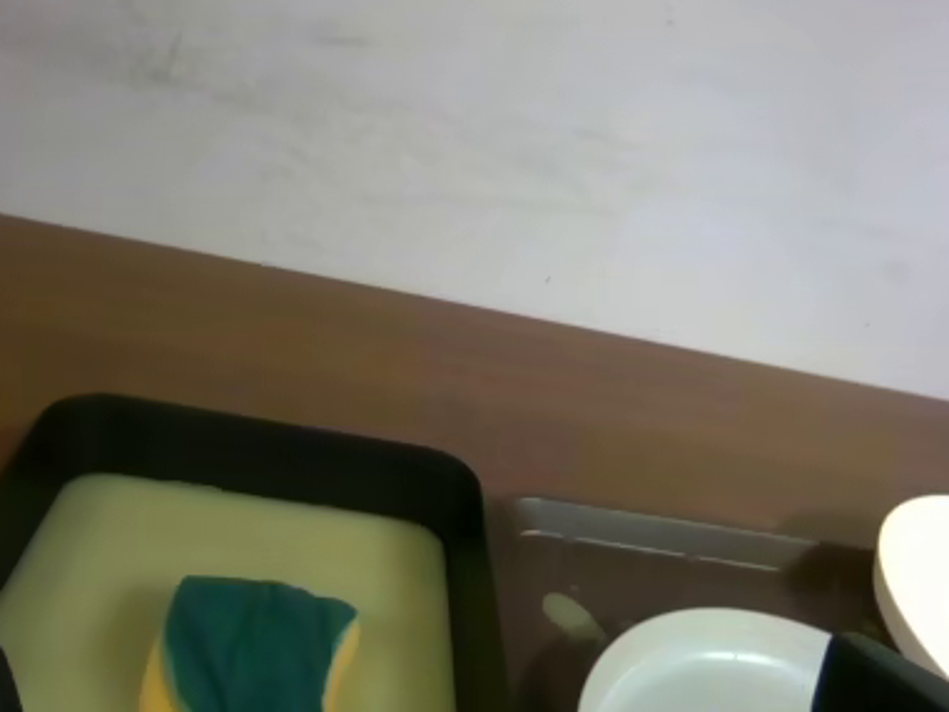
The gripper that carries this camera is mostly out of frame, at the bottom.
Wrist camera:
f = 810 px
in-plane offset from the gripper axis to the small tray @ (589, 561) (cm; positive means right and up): [8.1, -17.3]
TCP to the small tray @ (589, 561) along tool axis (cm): 24.9
